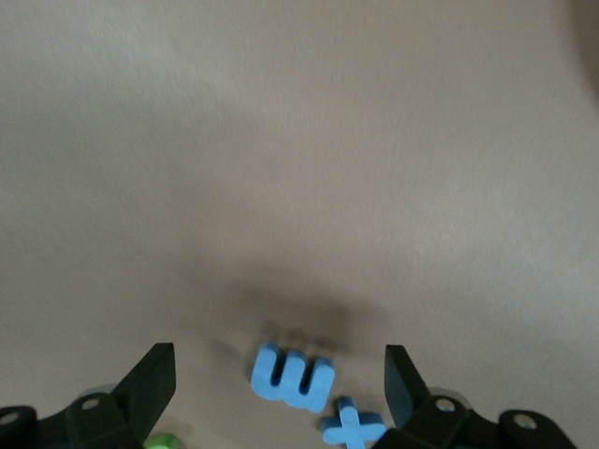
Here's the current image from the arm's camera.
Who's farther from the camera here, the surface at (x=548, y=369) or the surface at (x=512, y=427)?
surface at (x=548, y=369)

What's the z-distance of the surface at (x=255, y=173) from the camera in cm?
15.9

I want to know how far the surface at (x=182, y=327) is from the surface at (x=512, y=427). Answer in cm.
13.5

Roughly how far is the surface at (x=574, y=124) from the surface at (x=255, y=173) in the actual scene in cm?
13.9

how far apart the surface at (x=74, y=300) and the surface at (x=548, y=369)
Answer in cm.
22.6

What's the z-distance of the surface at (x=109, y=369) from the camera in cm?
17.3

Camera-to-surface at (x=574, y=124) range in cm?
15.5

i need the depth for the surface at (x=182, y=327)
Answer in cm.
16.9

